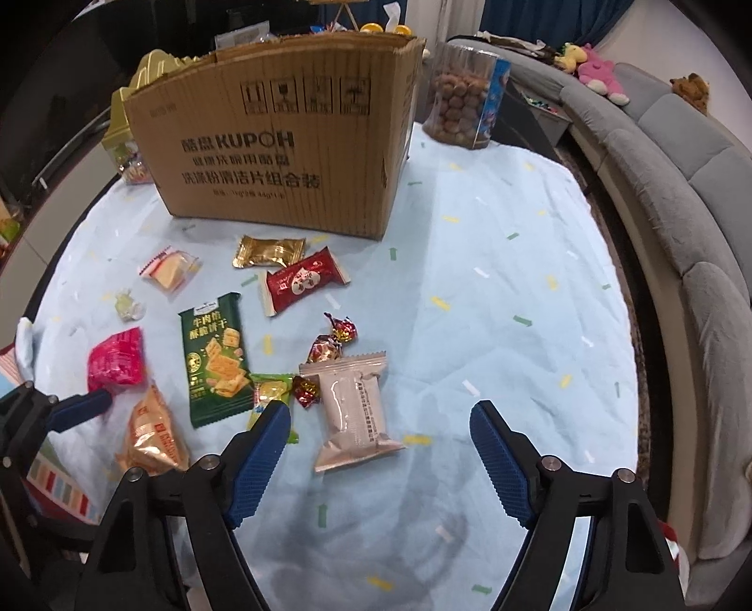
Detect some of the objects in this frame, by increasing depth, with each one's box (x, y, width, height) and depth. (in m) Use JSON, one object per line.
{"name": "beige snack packet", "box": [116, 382, 73, 93], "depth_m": 0.116}
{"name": "cardboard box", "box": [125, 32, 299, 206], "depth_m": 0.146}
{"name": "beige snack packet", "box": [299, 352, 106, 121], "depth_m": 0.151}
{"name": "green cracker packet", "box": [246, 374, 53, 70], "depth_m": 0.158}
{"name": "green cracker packet", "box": [180, 292, 74, 136], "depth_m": 0.160}
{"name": "red snack packet", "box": [260, 247, 90, 69], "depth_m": 0.188}
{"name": "gold wrapped candy", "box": [232, 235, 73, 33], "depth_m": 0.214}

